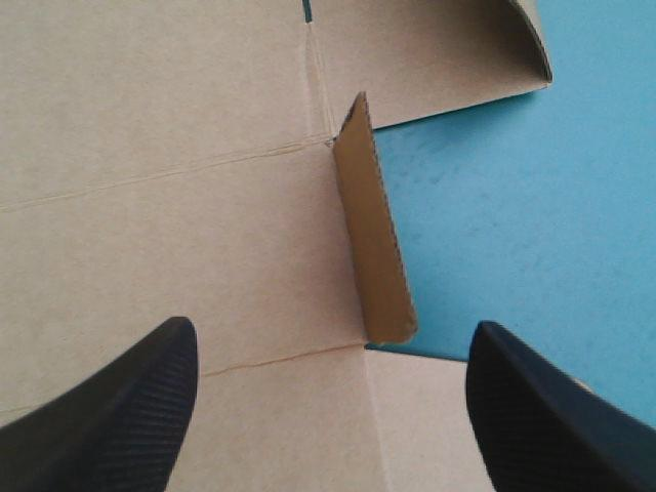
Find the distance between the surface at x=459, y=176 and the camera. [centimetres] Digits only. Answer: 24.8
Could you estimate how far the surface at x=308, y=237 is from the camera? [centimetres] Digits only. Answer: 24.8
Depth of the surface at x=118, y=316 from the viewer? [centimetres] Digits only. Answer: 24.9
what's the real distance the surface at x=459, y=176 to the surface at x=625, y=360
[centimetres] Digits only. Answer: 11.2
Please determine how far apart the surface at x=534, y=409 and the surface at x=140, y=32 are. [centimetres] Digits only. Answer: 25.9
What's the camera's distance to the surface at x=173, y=390? [centimetres] Digits only. Answer: 10.6
